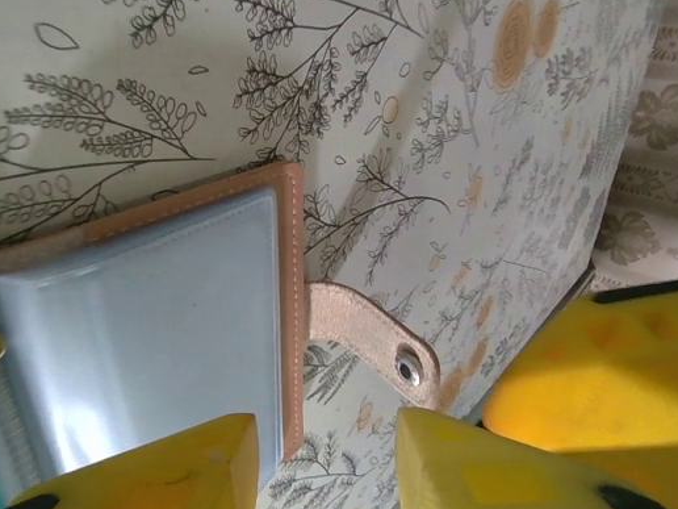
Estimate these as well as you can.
Operator: Measured only along the gripper's pointing direction, how far away from the fingertips is the snap at [375, 341]?
Robot: 0.052 metres
Operator: What's the horizontal offset of the snap at [375, 341] from the tool tip in this view?
Robot: 0.014 metres right
